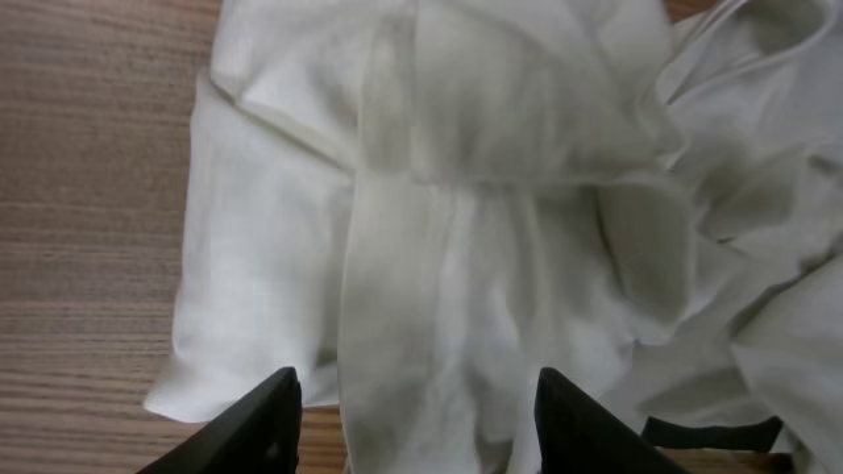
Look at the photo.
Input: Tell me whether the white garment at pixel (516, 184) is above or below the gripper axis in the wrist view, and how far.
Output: You need 2.1 cm up.
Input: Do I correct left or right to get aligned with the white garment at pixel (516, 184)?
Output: Right, as far as I can tell.
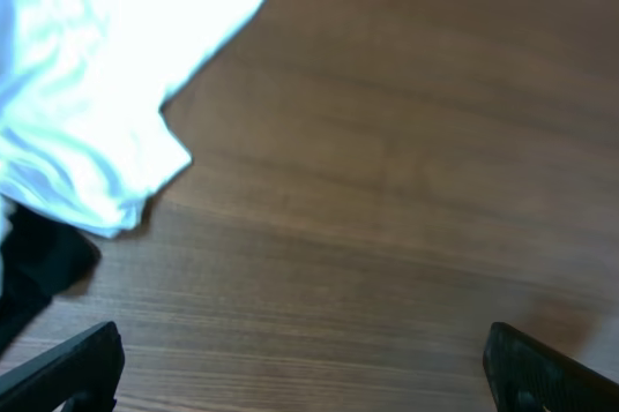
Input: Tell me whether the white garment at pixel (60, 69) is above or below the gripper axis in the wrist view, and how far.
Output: You need 4.4 cm up.
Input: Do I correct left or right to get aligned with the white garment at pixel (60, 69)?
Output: Left, as far as I can tell.
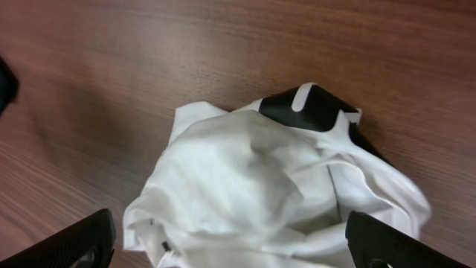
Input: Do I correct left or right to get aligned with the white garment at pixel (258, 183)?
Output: Right, as far as I can tell.
